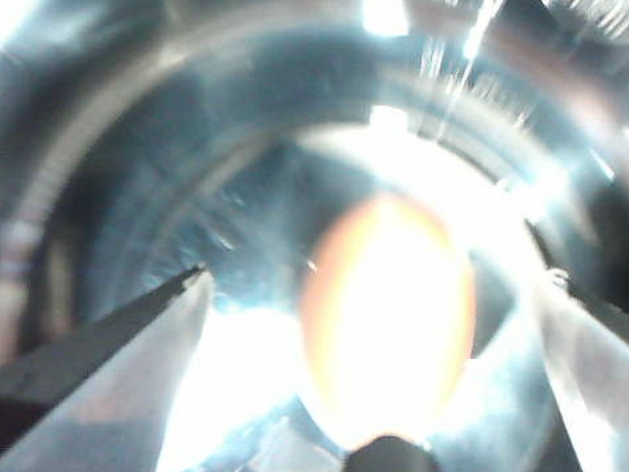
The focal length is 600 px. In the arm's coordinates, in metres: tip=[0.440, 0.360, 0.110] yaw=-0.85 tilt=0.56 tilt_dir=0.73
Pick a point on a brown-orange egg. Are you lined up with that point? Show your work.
Brown-orange egg: pixel (387, 314)
Spot straight below the gripper: (380, 281)
Offset right in the image ≈ 0.002 m
Offset up in the image ≈ -0.010 m
Image right, in the arm's axes = (cos(yaw), sin(yaw)) = (cos(-0.85), sin(-0.85)) = (0.660, -0.751)
Image up, in the arm's axes = (-sin(yaw), cos(yaw)) = (0.751, 0.660)
Move = offset right * image right + offset up * image up = 0.002 * (0.660, -0.751) + (-0.010) * (0.751, 0.660) = (-0.006, -0.008) m
New position = tip + move = (0.440, 0.360) + (-0.006, -0.008) = (0.434, 0.352) m
Length of the move = sqrt((-0.006)^2 + (-0.008)^2) = 0.010 m
Lined up (within 0.02 m)? 0.010 < 0.02, so yes
